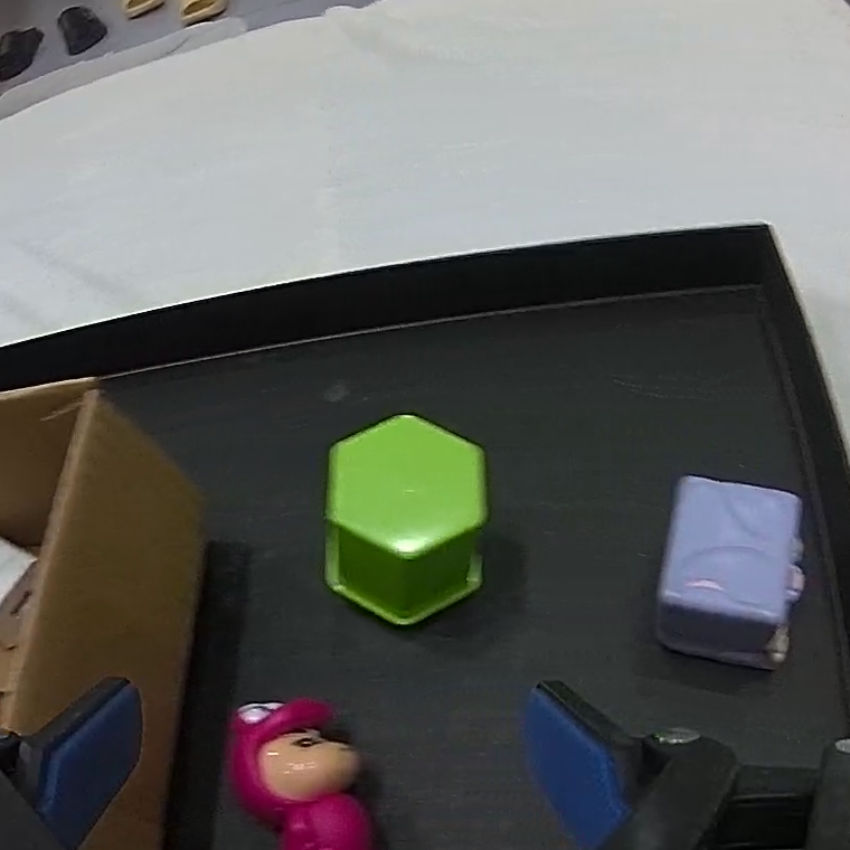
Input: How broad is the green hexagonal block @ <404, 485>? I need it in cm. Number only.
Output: 5
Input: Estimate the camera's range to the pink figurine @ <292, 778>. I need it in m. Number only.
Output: 0.24
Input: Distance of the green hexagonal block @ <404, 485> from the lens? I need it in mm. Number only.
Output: 257
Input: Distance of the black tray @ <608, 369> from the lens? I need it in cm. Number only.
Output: 32
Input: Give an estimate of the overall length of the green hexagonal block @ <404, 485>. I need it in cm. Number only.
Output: 7
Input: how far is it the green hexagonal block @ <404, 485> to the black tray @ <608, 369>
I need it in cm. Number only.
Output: 12
